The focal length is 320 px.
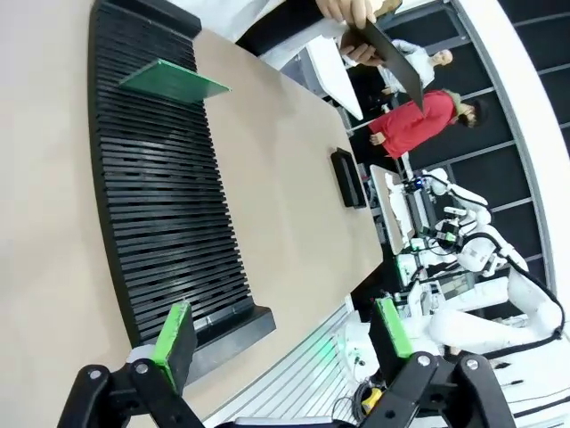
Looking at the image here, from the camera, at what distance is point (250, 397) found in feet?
1.942

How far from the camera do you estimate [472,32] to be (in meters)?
3.575

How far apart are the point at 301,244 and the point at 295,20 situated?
0.500m

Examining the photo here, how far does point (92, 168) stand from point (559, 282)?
5.238 metres

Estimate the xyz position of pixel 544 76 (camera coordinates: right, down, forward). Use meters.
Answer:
(3.627, -1.987, 3.110)

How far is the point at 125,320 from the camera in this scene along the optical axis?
261mm

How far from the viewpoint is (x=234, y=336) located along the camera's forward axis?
1.088 ft

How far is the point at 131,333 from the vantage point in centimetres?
26.0

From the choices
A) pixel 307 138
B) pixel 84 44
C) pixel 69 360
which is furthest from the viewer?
pixel 307 138

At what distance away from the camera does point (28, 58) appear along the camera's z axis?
214 millimetres

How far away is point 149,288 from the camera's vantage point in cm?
28.3

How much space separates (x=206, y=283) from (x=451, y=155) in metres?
4.707

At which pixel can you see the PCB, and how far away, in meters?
(174,80), 0.326 meters

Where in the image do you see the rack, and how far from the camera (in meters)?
(161, 205), 0.328 meters

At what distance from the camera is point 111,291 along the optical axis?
25.5 centimetres

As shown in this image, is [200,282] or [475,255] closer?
[200,282]

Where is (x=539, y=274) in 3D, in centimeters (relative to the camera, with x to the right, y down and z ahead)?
(382.6, 83.1, 372.4)

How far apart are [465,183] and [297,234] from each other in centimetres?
444.9

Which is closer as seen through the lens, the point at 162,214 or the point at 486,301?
the point at 162,214
